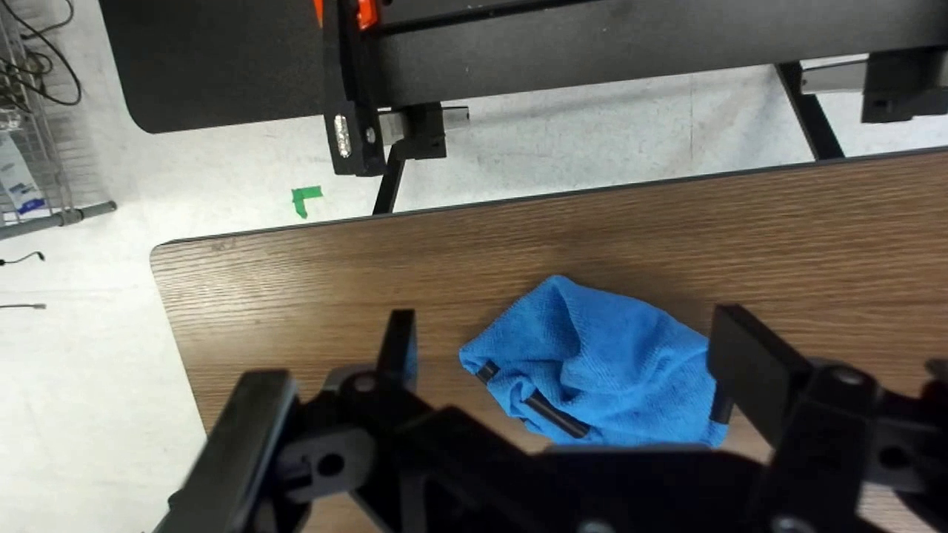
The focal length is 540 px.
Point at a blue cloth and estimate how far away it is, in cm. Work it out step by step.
Pixel: (581, 345)
Edges: (480, 335), (710, 406)
Size in the image = √((710 − 480)² + (406 − 335)²) = 241 px
Physical size ≈ 15.2 cm
Distance from the camera = focal length × physical size / size in the image = 540 × 15.2 / 241 = 34.1 cm
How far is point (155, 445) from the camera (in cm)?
154.8
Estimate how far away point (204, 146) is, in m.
1.206
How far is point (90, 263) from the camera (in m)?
1.396
